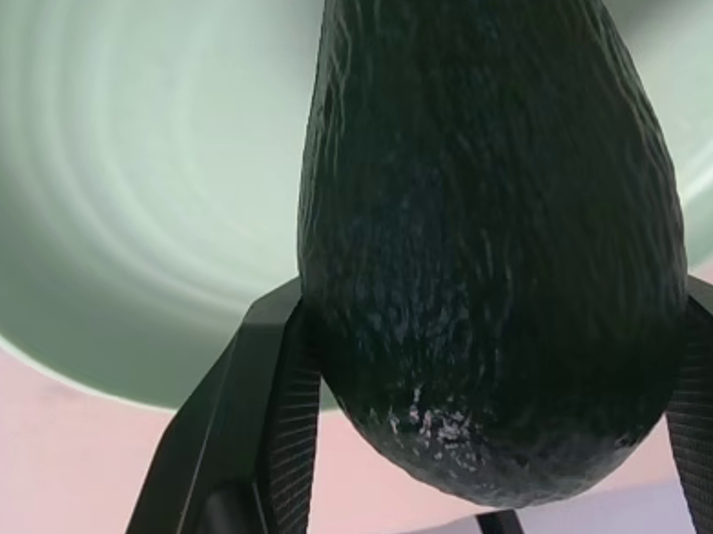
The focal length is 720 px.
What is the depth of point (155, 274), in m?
0.173
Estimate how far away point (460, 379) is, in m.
0.091
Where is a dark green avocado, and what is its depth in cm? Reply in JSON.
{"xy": [495, 257], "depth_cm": 8.8}
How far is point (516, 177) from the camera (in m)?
0.088
